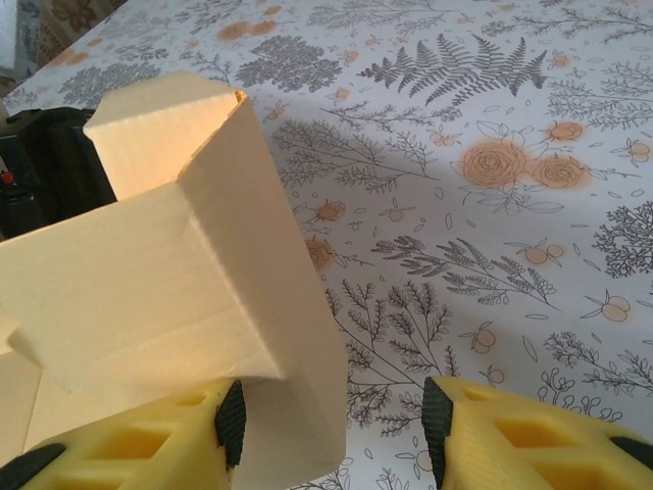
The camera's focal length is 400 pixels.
1. Report the horizontal and vertical correction that brings the gripper in line with the paper box @ x=180, y=286.
A. 0.03 m left; 0.03 m down
B. 0.03 m left; 0.03 m up
C. 0.03 m right; 0.03 m up
D. 0.03 m right; 0.03 m down
B. 0.03 m left; 0.03 m up
